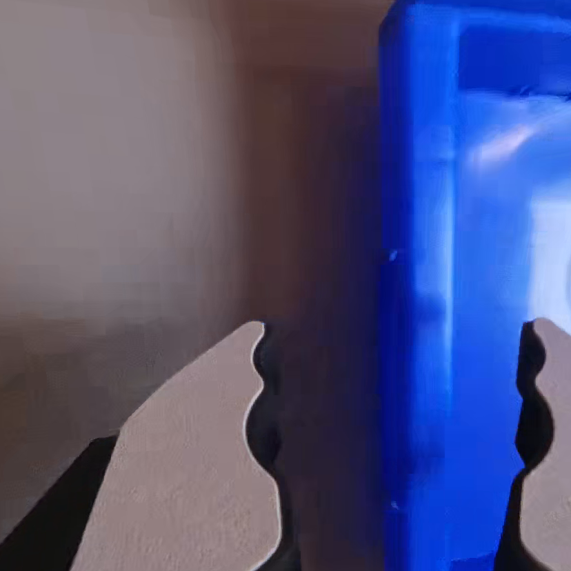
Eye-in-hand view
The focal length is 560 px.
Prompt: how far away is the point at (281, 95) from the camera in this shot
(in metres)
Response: 0.194 metres

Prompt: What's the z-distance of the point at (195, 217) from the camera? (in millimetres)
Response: 195 millimetres

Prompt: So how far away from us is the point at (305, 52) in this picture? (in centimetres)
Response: 19.4 centimetres

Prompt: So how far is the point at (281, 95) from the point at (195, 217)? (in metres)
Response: 0.048 metres

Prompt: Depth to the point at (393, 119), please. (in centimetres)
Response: 15.3 centimetres

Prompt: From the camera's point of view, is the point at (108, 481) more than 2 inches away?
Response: yes

